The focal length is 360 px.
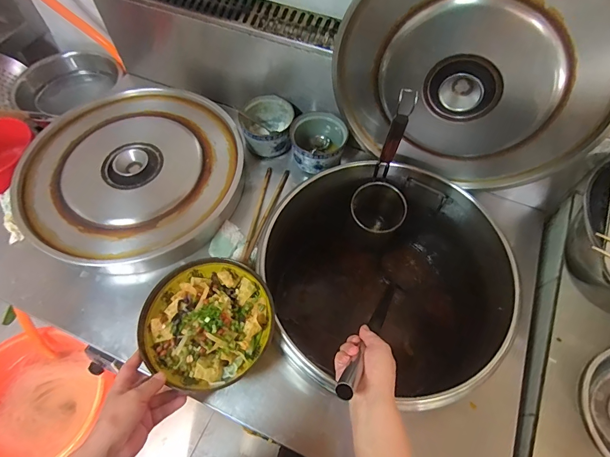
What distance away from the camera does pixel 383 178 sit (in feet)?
2.61

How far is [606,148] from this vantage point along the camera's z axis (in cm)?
61.4

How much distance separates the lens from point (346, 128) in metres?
0.78

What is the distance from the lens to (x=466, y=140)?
0.73 m

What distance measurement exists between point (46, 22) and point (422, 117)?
1367mm

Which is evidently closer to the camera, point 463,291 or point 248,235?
point 248,235

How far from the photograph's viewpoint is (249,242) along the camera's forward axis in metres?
0.72

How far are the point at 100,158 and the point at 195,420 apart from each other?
38.36 inches

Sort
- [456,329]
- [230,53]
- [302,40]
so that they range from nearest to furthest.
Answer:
[302,40] < [456,329] < [230,53]

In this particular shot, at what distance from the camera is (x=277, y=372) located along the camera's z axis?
62.0cm

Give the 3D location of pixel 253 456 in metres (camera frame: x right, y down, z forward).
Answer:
(-0.177, 0.780, 1.234)

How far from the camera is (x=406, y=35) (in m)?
0.60

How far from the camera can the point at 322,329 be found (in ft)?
2.91

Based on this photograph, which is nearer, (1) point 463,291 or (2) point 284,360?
(2) point 284,360

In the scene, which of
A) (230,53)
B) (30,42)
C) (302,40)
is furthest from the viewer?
(30,42)

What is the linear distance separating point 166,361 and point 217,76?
34.29 inches

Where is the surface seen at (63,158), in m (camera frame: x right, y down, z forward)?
(-0.526, -0.153, 0.786)

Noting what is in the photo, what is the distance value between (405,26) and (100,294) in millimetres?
723

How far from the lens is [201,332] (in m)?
0.55

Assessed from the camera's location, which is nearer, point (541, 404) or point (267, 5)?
point (541, 404)

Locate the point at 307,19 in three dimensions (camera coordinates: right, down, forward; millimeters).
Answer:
(4, -415, 716)

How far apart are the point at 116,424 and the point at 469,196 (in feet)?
2.31

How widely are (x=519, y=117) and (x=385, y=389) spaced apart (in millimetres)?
552
